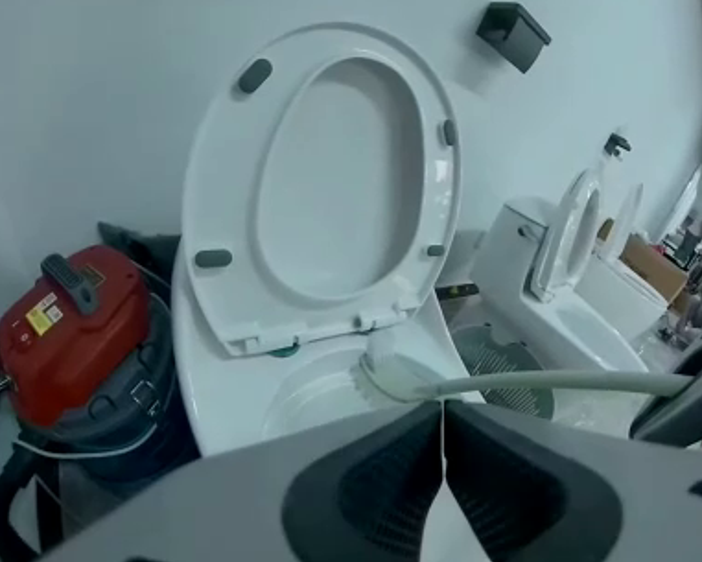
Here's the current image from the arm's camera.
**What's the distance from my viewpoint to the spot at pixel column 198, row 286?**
31.0 cm

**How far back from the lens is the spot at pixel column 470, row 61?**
57.2 cm

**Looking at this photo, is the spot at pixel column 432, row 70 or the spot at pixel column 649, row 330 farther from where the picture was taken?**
the spot at pixel column 649, row 330

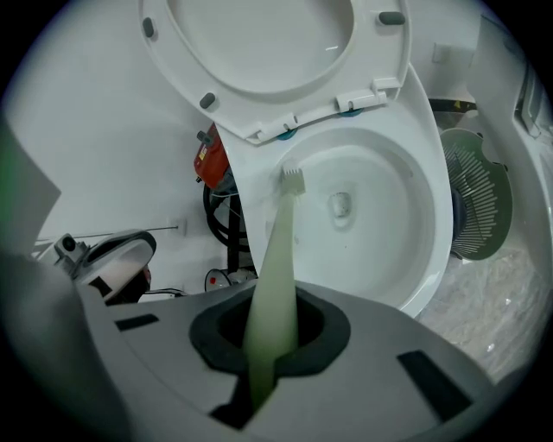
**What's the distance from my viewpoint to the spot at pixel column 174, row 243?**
52.8 cm

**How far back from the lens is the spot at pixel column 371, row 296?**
19.1 cm

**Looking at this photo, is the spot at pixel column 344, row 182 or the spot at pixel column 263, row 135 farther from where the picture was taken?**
the spot at pixel column 344, row 182

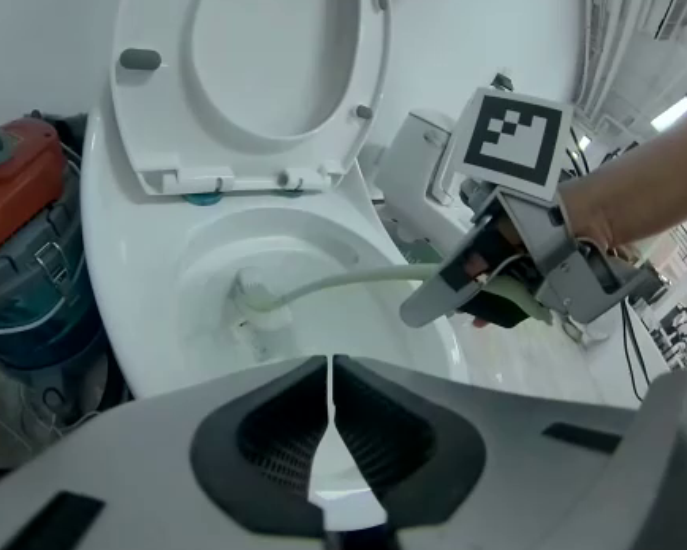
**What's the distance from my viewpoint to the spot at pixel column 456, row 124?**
64.0 cm

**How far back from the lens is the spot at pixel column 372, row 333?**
38.8 cm

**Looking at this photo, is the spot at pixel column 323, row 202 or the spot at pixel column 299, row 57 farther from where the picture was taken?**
the spot at pixel column 323, row 202

